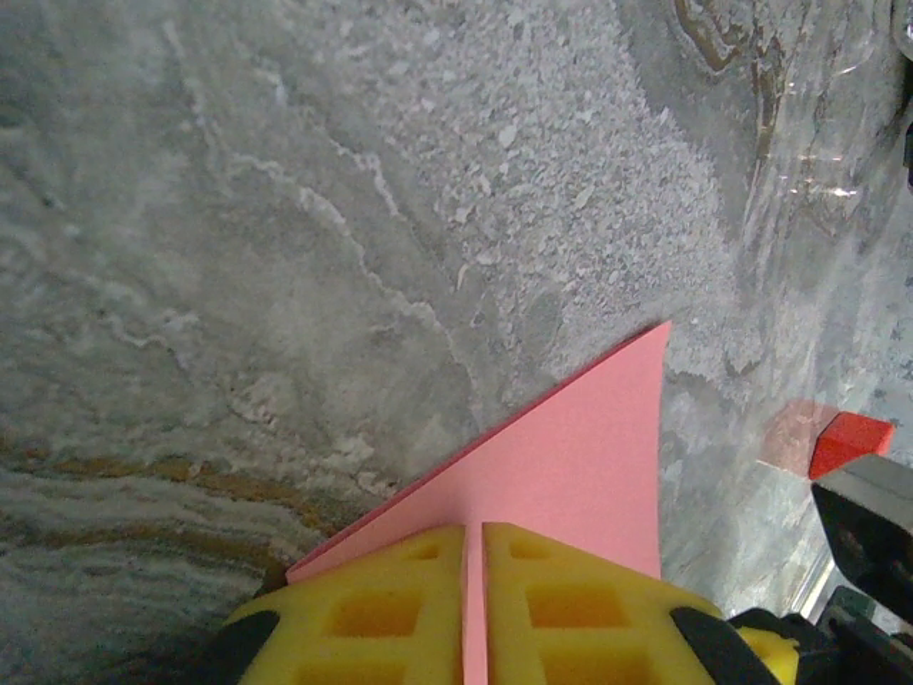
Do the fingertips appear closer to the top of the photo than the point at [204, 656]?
Yes.
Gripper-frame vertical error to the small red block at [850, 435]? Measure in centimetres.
It's 12.3 centimetres down in the gripper's frame.
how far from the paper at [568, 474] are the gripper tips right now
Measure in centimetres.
3.3 centimetres in a straight line.
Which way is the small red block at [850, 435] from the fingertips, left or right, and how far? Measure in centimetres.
Best guess: 23.1 centimetres right.
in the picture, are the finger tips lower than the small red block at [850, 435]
Yes.
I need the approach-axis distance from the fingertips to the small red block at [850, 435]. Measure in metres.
Roughly 0.212 metres.
